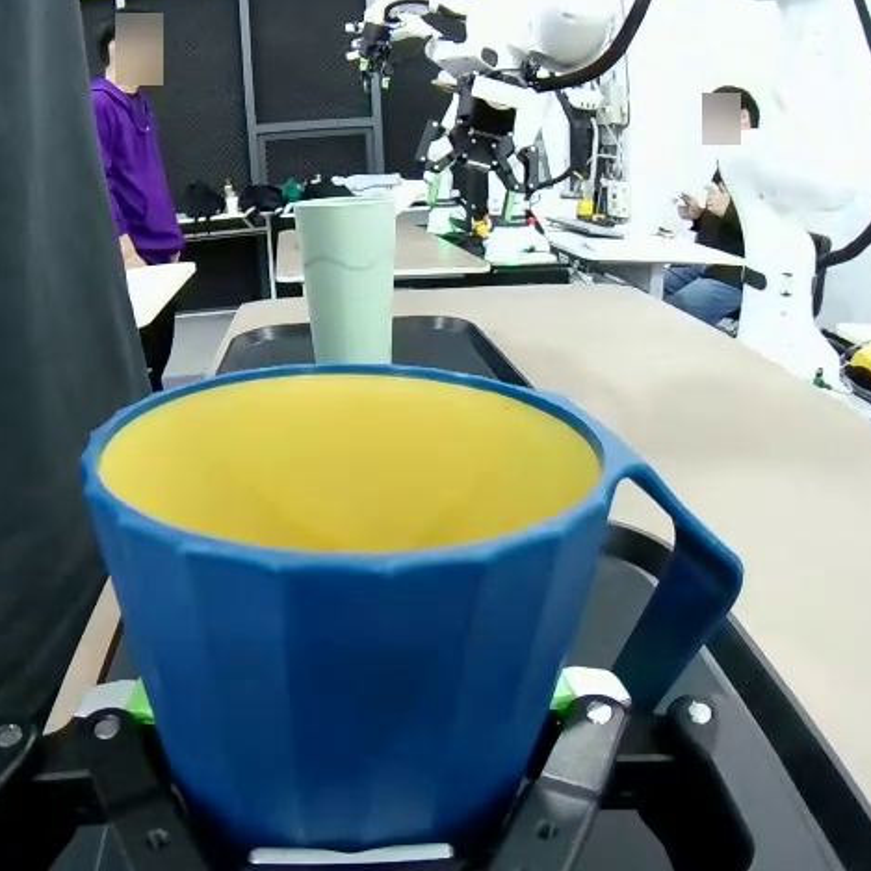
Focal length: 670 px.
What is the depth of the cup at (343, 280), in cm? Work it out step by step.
True size ≈ 7.3 cm
Edge pixels: (305, 280), (392, 280)
Apparent size = 392 - 305 = 87 px
Depth = focal length · true size / apparent size = 670 · 7.3 / 87 = 56.2 cm
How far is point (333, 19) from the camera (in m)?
4.09
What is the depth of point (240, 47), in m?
4.14
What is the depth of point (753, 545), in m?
0.32
